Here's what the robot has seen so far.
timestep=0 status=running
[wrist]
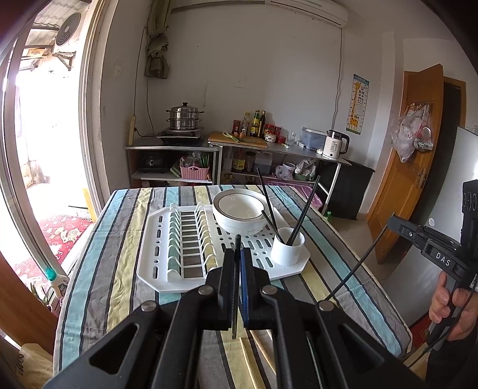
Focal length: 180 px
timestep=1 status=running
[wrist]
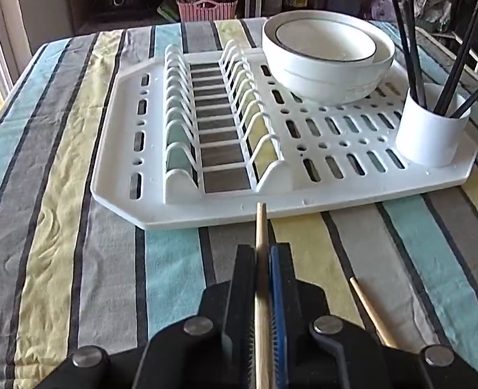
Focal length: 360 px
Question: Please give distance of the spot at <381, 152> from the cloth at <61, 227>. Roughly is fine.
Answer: 12 inches

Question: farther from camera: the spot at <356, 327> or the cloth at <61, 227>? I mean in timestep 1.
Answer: the cloth at <61, 227>

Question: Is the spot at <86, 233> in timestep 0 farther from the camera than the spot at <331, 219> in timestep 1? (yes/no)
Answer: yes

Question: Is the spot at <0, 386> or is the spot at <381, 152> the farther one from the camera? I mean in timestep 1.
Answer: the spot at <381, 152>

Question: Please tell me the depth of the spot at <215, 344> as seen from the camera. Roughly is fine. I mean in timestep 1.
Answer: 3 inches

